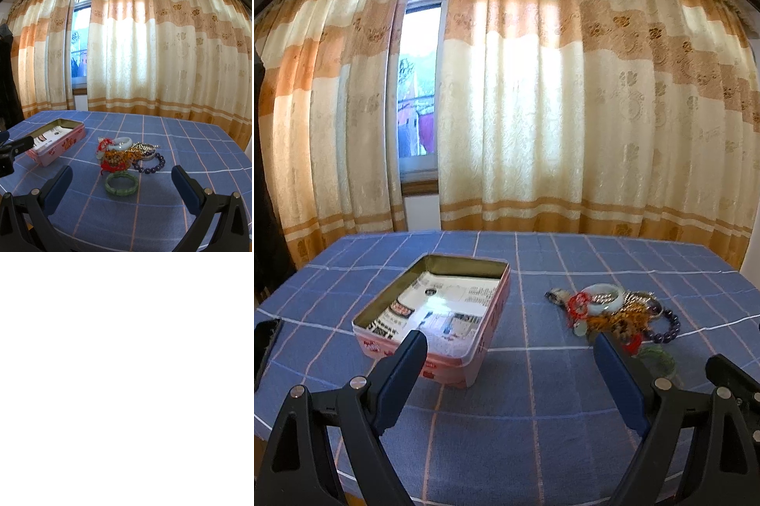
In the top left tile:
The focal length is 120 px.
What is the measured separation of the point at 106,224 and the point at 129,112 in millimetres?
851

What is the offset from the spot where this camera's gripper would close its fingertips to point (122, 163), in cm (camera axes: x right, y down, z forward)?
(-0.2, 4.0, 13.1)

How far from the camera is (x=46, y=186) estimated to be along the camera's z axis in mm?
62

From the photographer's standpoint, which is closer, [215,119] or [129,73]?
[129,73]

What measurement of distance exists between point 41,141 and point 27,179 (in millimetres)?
185

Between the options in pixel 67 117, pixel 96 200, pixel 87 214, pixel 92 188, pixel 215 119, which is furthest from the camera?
pixel 215 119

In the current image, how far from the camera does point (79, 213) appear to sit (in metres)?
0.15

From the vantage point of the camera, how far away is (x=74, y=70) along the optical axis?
1063 millimetres

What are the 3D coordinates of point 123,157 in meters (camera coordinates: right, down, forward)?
(-0.005, 0.073, 0.270)

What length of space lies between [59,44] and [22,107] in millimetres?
783

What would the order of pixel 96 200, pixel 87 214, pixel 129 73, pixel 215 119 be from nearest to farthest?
pixel 87 214 < pixel 96 200 < pixel 129 73 < pixel 215 119

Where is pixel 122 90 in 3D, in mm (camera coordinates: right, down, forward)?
(-23, -275, 881)

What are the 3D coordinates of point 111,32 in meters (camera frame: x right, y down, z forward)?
(-0.099, -0.713, 0.683)

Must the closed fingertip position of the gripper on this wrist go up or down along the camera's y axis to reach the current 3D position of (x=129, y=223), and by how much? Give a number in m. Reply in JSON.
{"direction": "down", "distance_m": 0.111}

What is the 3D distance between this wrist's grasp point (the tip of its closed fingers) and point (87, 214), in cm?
12.3

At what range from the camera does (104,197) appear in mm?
190

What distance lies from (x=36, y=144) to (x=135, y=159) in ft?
1.11

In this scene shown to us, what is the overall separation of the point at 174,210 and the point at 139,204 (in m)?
0.07

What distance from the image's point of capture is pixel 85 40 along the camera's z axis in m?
0.93

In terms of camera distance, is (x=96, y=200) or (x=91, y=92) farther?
(x=91, y=92)

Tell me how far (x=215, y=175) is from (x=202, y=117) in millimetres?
891

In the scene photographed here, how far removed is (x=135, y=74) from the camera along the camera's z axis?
853 mm

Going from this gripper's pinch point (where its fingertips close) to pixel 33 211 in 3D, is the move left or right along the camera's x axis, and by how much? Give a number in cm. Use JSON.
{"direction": "left", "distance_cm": 4.7}

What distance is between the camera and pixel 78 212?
151 mm

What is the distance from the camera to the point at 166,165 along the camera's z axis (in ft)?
0.90

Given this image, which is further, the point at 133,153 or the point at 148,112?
the point at 148,112

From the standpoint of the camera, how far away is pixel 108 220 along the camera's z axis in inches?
5.74
